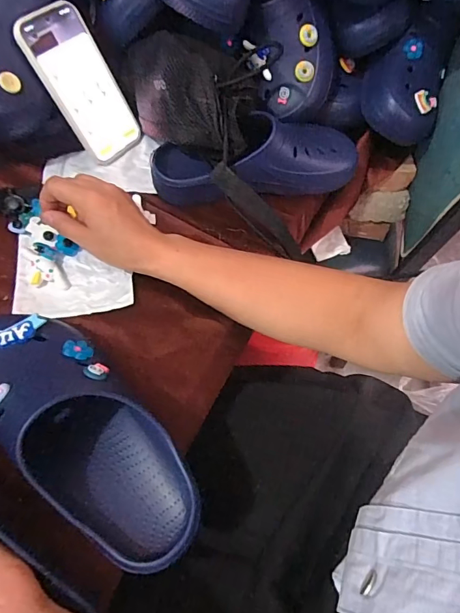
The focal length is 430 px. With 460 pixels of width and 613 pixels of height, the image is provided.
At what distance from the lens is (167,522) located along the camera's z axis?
0.349 metres

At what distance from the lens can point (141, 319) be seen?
459mm

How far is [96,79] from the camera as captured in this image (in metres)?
0.523

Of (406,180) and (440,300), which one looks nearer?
(440,300)

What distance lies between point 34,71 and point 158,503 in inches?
18.30

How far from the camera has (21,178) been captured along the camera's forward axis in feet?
1.731

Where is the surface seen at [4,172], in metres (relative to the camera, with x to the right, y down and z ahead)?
(-0.267, -0.161, 0.531)

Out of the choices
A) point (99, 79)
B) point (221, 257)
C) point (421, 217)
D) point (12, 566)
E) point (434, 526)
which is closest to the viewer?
point (434, 526)

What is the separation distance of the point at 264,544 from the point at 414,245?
487 millimetres

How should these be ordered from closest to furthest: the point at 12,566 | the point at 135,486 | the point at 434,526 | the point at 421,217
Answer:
1. the point at 434,526
2. the point at 12,566
3. the point at 135,486
4. the point at 421,217

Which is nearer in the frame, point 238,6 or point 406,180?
point 238,6

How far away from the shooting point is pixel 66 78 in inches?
19.66

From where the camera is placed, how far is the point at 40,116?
0.500m

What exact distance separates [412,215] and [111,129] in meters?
0.465

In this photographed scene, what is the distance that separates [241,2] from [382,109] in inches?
8.69

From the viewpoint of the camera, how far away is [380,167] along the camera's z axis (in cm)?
63.9

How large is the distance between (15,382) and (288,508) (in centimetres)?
28.4

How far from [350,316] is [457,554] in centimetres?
22.2

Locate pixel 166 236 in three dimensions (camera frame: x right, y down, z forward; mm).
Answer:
(-65, -73, 451)

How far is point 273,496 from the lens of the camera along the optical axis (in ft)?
1.493

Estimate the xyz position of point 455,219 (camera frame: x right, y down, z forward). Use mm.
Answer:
(320, -123, 587)

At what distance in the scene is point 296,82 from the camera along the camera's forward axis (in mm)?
557

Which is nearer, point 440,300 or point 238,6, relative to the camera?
point 440,300
